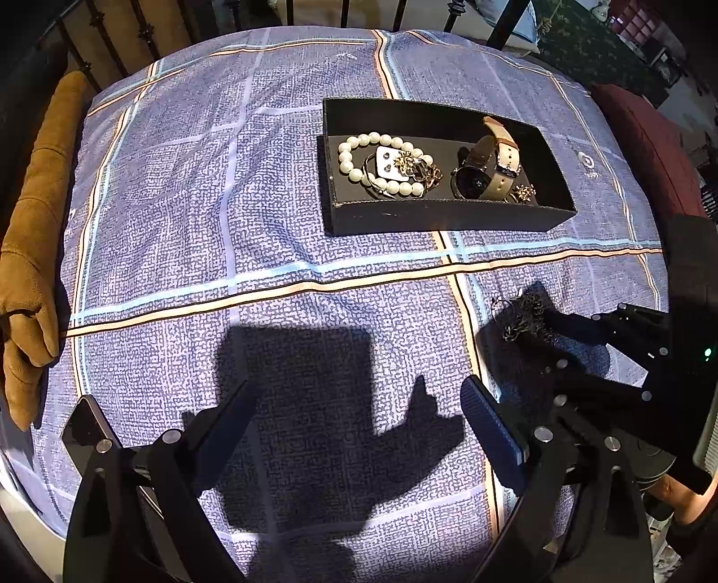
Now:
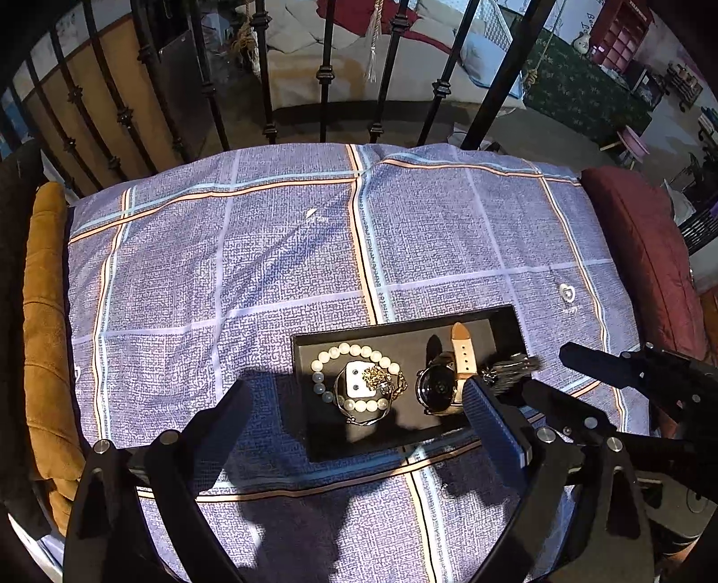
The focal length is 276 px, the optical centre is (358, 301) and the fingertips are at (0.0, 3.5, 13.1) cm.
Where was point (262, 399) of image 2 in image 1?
[280, 178]
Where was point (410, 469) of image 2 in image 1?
[453, 270]
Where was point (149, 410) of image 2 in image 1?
[142, 211]
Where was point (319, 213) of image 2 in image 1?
[348, 51]
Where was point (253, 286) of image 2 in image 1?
[283, 92]
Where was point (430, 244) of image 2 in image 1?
[452, 88]
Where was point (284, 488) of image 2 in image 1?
[313, 279]
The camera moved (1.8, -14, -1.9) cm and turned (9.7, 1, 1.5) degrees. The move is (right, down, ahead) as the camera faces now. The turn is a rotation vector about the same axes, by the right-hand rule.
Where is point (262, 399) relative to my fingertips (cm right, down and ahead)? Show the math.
Same point in image 1: (280, 178)
Lens distortion: too large to triangulate
Depth ≈ 21.3 cm
Right of the camera ≈ -8.1 cm
Down from the camera ≈ 8.3 cm
From the fingertips = (right, down, depth) − fingertips = (-8.1, 8.3, 21.3) − (0.0, 3.5, 13.1) = (-8.1, 4.8, 8.2) cm
Between the fingers? no
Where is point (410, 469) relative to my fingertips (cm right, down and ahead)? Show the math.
Same point in image 1: (453, 270)
Lens distortion: too large to triangulate
Depth ≈ 20.7 cm
Right of the camera ≈ 4.6 cm
Down from the camera ≈ 14.8 cm
From the fingertips = (right, down, depth) − fingertips = (4.6, 14.8, 20.7) − (0.0, 3.5, 13.1) = (4.6, 11.3, 7.6) cm
Between the fingers? no
